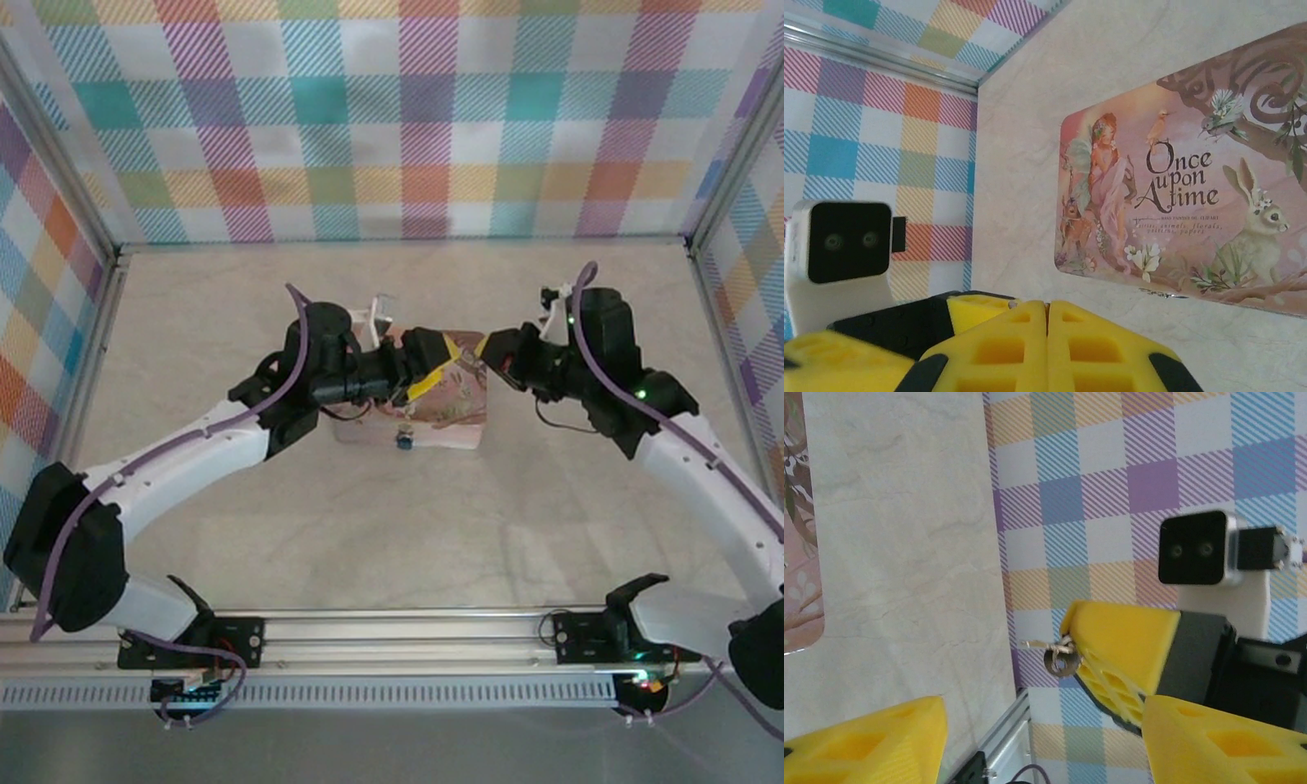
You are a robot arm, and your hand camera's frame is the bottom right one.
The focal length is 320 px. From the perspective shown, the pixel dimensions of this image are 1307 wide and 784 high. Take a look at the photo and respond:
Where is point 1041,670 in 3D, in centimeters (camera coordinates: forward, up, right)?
(71.9, -18.2, -0.9)

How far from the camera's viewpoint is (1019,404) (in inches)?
26.04

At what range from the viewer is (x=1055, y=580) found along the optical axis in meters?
0.684

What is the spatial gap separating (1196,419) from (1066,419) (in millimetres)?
238

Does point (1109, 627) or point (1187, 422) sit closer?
point (1109, 627)

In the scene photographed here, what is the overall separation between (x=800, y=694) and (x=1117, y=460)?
0.593 meters

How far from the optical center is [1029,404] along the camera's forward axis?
65.5cm

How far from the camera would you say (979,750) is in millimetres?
526

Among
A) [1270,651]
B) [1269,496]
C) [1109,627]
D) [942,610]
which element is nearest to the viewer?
[1109,627]

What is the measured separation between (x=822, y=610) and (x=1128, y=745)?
65.5 cm

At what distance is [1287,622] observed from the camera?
56.4cm

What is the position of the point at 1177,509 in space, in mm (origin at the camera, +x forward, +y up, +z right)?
(595, 144, 243)

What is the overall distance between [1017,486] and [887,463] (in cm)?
33.8

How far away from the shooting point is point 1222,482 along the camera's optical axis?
568 millimetres

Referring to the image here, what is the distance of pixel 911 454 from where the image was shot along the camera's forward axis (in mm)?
417

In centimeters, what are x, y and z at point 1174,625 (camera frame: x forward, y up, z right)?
(11.9, -1.4, 4.7)

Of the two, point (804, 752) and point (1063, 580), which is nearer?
point (804, 752)

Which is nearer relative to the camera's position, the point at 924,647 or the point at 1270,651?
the point at 1270,651

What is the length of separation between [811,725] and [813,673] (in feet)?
0.146

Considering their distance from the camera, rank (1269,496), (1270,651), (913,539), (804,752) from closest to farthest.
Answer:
1. (804,752)
2. (1270,651)
3. (913,539)
4. (1269,496)

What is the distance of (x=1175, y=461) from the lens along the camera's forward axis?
0.587 meters

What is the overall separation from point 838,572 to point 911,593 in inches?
3.98

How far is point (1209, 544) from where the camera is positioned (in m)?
0.176
